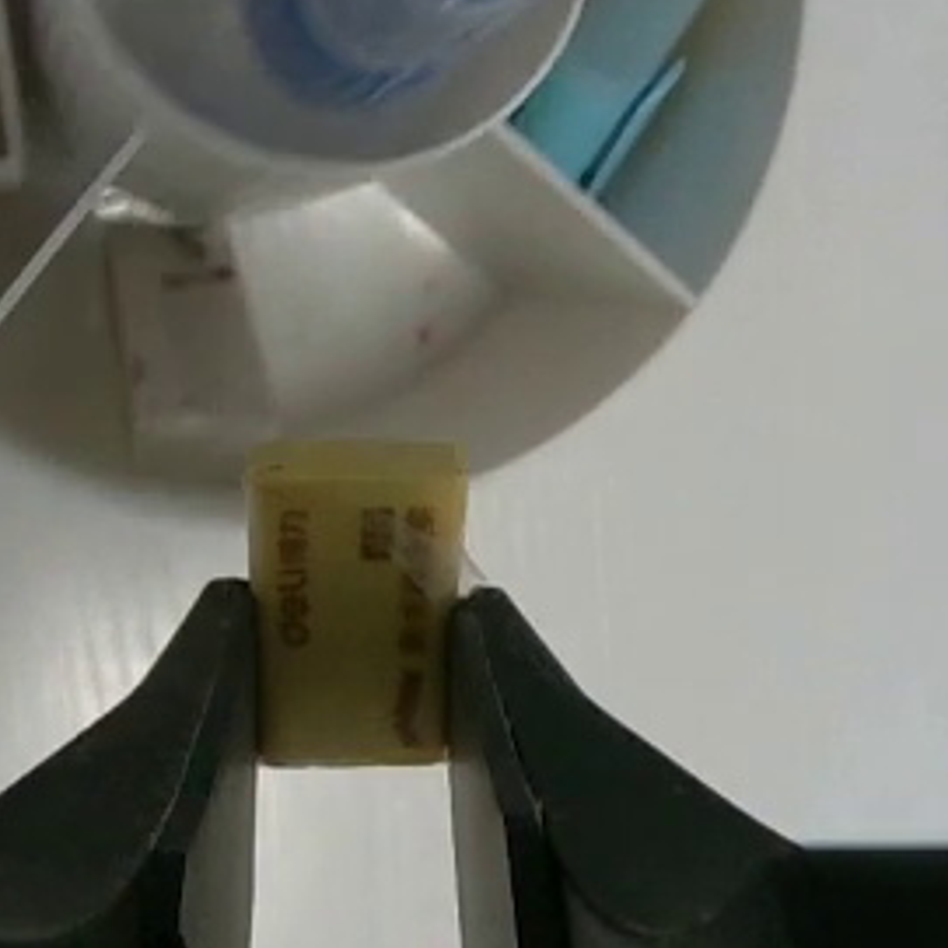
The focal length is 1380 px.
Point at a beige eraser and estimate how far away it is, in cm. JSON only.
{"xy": [351, 519], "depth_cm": 14.0}
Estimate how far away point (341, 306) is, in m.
0.272
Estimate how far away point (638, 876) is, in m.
0.074
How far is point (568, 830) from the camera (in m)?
0.083
